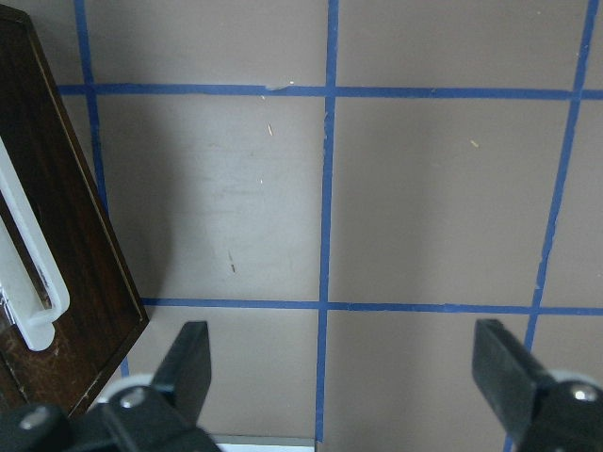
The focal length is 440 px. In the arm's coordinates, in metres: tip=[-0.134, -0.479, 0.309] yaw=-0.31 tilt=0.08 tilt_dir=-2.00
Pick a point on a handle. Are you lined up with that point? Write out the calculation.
Handle: at (34, 320)
Where the gripper would land: (329, 177)
Offset right in the image ≈ -0.219 m
Offset up in the image ≈ -0.072 m
Image right, in the arm's axes = (cos(yaw), sin(yaw)) = (cos(-0.31), sin(-0.31)) = (0.952, -0.305)
Image up, in the arm's axes = (-sin(yaw), cos(yaw)) = (0.305, 0.952)
Move = offset right × image right + offset up × image up = -0.219 × (0.952, -0.305) + (-0.072) × (0.305, 0.952) = (-0.230, -0.002) m
Goal = tip + move = (-0.134, -0.479) + (-0.230, -0.002) = (-0.364, -0.481) m
Length of the move = √((-0.230)² + (-0.002)²) = 0.230 m
Lined up (within 0.02 m)? 0.230 ≥ 0.02, so no
